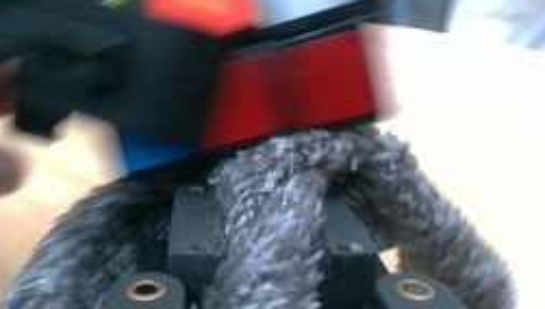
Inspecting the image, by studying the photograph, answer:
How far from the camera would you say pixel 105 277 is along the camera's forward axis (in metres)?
0.089

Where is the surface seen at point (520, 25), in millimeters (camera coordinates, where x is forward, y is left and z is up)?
(2317, -1101, 576)

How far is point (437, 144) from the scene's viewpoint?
0.352 metres

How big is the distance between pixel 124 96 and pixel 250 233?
0.032 meters

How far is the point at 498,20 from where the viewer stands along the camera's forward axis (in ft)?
7.865

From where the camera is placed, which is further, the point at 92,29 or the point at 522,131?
the point at 522,131

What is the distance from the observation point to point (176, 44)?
80 mm

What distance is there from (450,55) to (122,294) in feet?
1.544

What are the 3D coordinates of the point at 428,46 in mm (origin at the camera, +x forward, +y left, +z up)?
(502, -153, 106)

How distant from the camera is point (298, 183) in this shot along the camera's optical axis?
0.086m

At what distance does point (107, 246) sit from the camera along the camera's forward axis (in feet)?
0.306

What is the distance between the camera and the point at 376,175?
0.329 feet

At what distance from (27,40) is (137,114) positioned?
2.2 cm

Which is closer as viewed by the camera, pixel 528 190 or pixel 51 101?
pixel 51 101

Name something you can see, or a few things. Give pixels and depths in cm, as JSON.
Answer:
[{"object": "grey fuzzy cloth", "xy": [276, 283], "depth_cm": 7.2}]

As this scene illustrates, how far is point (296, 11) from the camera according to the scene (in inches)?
4.22

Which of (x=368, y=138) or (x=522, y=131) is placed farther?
(x=522, y=131)
